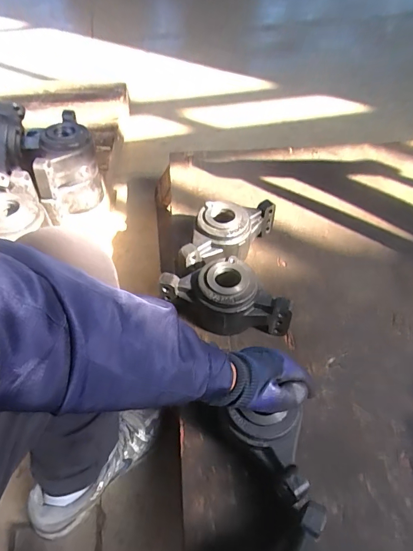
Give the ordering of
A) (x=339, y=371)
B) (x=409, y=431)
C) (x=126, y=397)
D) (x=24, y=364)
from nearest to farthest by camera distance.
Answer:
(x=24, y=364), (x=126, y=397), (x=409, y=431), (x=339, y=371)

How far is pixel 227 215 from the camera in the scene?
2.490 ft

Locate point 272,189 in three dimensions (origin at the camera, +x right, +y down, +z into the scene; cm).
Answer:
(15.9, -20.8, 92.6)

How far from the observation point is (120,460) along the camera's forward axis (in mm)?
604

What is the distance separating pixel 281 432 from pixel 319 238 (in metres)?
0.459

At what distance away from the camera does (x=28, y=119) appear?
1223mm

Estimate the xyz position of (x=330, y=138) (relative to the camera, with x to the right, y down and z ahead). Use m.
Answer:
(0.423, -0.467, 1.299)

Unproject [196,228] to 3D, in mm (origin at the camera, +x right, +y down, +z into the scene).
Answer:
(-19, -92, 741)

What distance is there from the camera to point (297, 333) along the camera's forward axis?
0.684 m

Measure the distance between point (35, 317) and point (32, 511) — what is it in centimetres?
46.1

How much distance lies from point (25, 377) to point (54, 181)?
623 millimetres

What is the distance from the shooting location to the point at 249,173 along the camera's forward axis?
0.976 metres

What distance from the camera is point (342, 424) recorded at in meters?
0.592

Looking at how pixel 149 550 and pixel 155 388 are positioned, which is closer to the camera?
pixel 155 388

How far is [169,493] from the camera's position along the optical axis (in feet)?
2.063

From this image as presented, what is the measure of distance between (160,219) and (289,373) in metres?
0.659

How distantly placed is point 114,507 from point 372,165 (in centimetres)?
96.0

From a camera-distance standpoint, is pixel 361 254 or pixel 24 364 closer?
pixel 24 364

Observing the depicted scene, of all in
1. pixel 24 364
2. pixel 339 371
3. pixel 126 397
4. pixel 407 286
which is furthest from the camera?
pixel 407 286

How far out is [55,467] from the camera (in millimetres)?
465

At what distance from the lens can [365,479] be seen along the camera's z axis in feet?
1.767

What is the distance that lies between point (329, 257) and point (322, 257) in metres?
0.016
